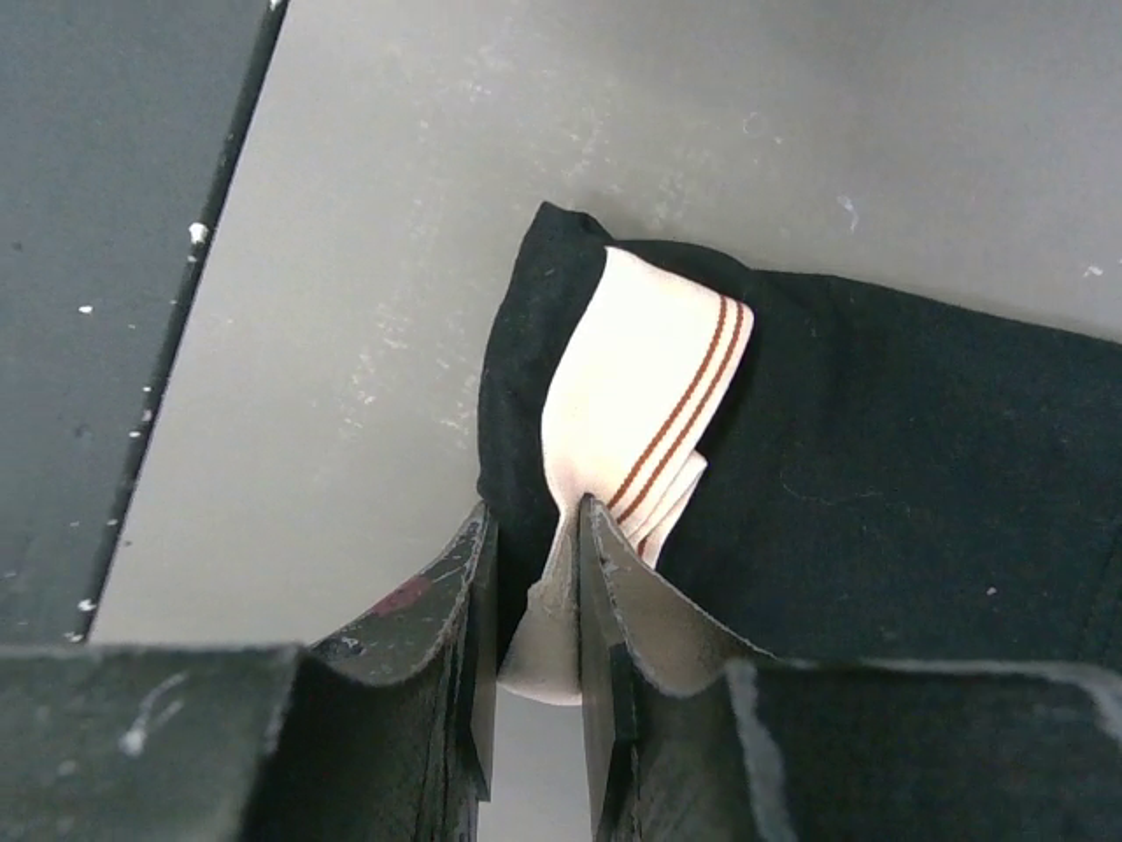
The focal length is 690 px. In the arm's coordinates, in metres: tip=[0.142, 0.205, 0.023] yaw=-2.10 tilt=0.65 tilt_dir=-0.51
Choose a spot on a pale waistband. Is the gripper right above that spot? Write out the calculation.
Pale waistband: pixel (639, 395)
Going straight down, the gripper lands at: (543, 520)
Offset right in the picture ≈ 0.019 m
Offset up in the picture ≈ 0.029 m
Picture right, in the arm's axes = (cos(yaw), sin(yaw)) = (cos(-2.10), sin(-2.10)) = (-0.505, -0.863)
Picture up, in the arm's axes = (-sin(yaw), cos(yaw)) = (0.863, -0.505)
Move = offset right × picture right + offset up × picture up = 0.019 × (-0.505, -0.863) + 0.029 × (0.863, -0.505) = (0.015, -0.031) m
Target = tip + move = (0.142, 0.205) + (0.015, -0.031) = (0.157, 0.174) m
Length of the move = √(0.015² + (-0.031)²) = 0.034 m
Lined up (within 0.02 m)? 0.034 ≥ 0.02, so no
